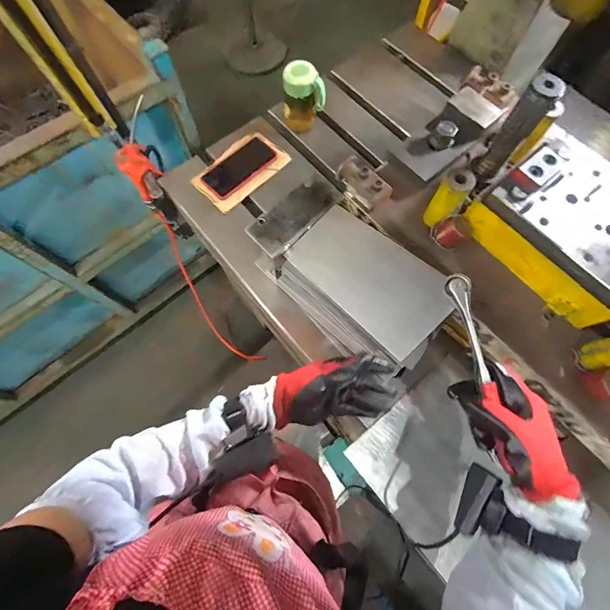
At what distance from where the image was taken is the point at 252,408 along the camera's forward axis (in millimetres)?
395

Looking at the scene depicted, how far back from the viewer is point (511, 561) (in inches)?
12.22

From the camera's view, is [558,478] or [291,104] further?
[291,104]

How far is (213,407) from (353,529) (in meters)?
1.164

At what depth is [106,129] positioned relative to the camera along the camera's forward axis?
27.61 inches

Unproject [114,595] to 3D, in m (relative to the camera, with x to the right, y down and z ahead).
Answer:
(-0.114, 0.173, 0.197)

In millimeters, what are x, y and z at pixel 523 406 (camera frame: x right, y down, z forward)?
(228, 106, 344)

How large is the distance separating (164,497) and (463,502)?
1.055 ft

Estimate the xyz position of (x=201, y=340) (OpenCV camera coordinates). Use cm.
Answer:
(-53.5, 18.2, 170.8)

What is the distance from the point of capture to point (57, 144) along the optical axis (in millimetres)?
773

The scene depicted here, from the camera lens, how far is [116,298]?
145.2 centimetres

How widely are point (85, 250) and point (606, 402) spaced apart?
1361mm

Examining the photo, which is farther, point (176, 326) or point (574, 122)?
point (176, 326)

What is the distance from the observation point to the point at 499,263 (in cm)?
52.3

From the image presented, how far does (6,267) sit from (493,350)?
127.1cm

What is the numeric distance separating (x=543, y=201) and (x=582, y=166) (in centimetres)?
9.3

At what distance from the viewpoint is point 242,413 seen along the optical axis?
39.4 centimetres

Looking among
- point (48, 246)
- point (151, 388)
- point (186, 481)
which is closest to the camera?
point (186, 481)

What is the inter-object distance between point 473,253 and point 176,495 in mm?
532

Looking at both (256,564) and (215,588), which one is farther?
(256,564)

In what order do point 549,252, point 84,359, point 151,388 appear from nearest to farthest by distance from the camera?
1. point 549,252
2. point 84,359
3. point 151,388

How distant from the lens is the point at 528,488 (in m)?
0.318

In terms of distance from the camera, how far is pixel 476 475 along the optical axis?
35.8 cm
